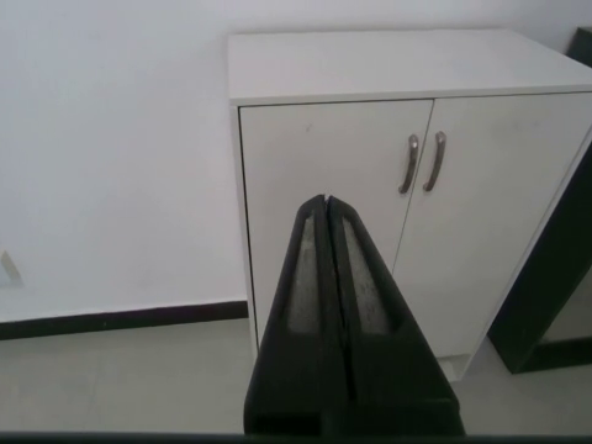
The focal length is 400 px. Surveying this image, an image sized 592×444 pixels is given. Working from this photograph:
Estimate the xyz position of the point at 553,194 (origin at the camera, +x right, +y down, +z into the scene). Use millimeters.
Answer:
(430, -46, 676)

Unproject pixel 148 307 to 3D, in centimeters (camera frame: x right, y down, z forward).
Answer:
(-41.6, 24.2, 113.4)

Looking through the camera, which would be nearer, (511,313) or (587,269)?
(587,269)

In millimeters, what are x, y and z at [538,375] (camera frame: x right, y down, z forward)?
(675, 428, 1118)

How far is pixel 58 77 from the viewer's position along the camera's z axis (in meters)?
0.725

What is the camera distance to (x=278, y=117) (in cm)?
50.1

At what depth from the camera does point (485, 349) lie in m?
1.159

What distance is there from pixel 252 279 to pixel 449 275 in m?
0.385

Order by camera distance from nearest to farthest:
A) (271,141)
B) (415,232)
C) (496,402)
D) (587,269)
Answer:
(271,141), (415,232), (587,269), (496,402)

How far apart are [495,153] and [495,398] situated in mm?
769

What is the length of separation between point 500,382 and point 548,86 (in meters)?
0.857

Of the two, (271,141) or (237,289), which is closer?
(271,141)

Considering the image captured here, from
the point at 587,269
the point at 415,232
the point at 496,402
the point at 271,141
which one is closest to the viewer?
the point at 271,141

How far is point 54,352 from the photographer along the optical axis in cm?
110.7

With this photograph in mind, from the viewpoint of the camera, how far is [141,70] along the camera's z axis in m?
0.739

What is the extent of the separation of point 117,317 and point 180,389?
0.271m

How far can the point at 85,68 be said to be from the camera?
0.723 metres

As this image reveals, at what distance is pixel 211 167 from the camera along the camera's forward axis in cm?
88.0

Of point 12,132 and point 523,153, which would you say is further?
point 12,132

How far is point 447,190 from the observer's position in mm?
636

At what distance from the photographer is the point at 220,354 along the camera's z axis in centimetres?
111.8

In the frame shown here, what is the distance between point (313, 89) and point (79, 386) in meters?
1.001

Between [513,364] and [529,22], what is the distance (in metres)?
0.838
